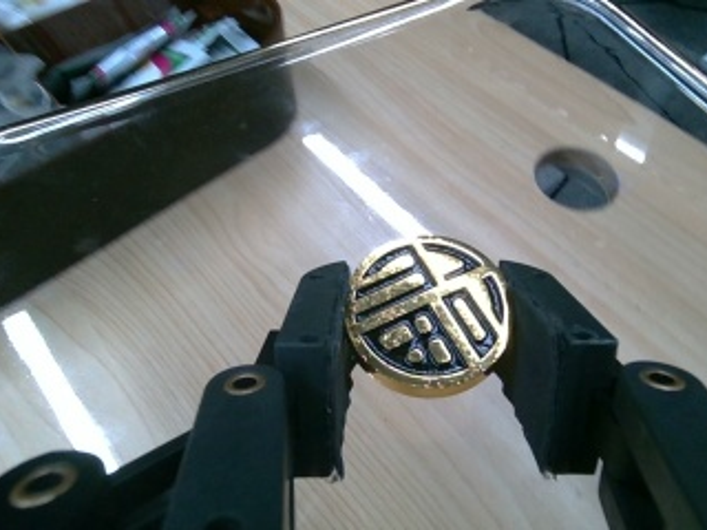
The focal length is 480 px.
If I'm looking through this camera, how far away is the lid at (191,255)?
approximately 26.2 cm
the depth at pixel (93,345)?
approximately 23.7 cm
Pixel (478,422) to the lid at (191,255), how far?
approximately 16.9 cm
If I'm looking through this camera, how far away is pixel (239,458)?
approximately 5.5 cm
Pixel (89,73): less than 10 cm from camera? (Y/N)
N
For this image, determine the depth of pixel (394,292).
approximately 9.6 cm
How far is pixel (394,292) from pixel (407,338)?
approximately 1.1 cm
